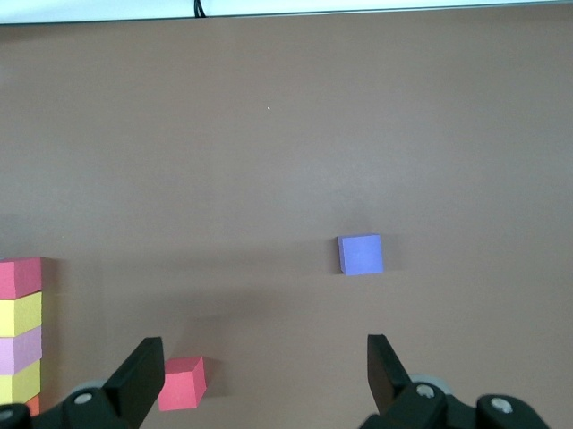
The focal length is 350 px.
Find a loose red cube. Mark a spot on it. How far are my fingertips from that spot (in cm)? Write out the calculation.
Where the fingertips would meet: pixel (265, 341), depth ~ 16.4 cm
Loose red cube: pixel (182, 382), depth ~ 54.8 cm
Ahead = object depth - fingertip depth = 54.8 - 16.4 = 38.4 cm
Right of the fingertips ~ -15.9 cm
Down from the fingertips ~ 20.7 cm
Total distance = sqrt(ahead**2 + right**2 + down**2) = sqrt(38.4**2 + (-15.9)**2 + 20.7**2) = 46.4 cm
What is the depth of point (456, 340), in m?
0.602
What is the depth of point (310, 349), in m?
0.607
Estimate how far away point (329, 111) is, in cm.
60.2
